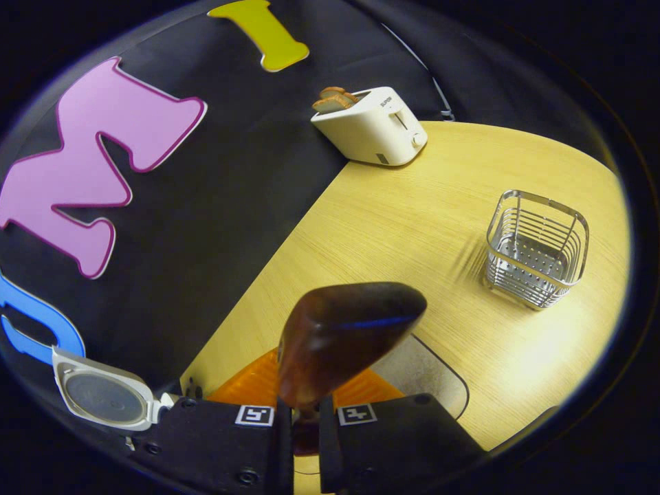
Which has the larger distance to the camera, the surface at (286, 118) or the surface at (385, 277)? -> surface at (286, 118)
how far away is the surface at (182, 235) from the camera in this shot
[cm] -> 32.4
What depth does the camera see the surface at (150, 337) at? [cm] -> 34.4
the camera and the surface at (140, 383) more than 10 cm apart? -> yes
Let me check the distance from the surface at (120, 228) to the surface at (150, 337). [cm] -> 31.5
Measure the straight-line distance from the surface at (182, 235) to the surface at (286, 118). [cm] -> 32.6
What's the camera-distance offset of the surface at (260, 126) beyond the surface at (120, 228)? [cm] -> 11.5
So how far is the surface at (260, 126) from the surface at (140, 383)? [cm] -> 57.7
